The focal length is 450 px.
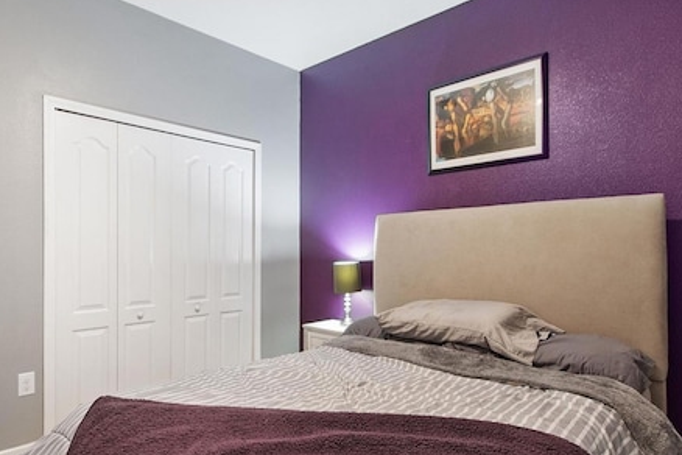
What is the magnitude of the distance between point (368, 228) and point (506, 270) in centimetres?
120

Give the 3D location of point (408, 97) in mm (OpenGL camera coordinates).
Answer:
(468, 922, -3304)

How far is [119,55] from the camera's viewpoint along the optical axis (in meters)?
2.86

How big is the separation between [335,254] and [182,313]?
1.30 metres

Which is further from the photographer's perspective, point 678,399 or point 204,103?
point 204,103

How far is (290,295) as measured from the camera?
3.93m

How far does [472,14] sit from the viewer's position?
3.01 m

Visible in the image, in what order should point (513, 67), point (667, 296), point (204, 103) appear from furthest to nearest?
1. point (204, 103)
2. point (513, 67)
3. point (667, 296)

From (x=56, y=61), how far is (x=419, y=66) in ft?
7.63

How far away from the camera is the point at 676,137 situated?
89.9 inches

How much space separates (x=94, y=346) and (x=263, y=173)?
184cm

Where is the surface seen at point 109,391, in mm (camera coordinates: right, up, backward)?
(-1478, -1049, -2707)

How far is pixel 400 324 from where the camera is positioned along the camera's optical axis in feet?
8.09

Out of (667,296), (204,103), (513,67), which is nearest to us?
(667,296)

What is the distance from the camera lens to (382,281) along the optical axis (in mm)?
3132

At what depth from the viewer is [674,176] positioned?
228 cm

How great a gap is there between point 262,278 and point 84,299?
142 cm

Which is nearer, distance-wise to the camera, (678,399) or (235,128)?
(678,399)

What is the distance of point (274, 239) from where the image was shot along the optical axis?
3.82 m

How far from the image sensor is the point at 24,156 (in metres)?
2.40

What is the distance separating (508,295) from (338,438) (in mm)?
1748

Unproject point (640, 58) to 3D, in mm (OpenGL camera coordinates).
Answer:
(1470, 830, -2395)

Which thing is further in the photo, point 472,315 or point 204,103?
point 204,103
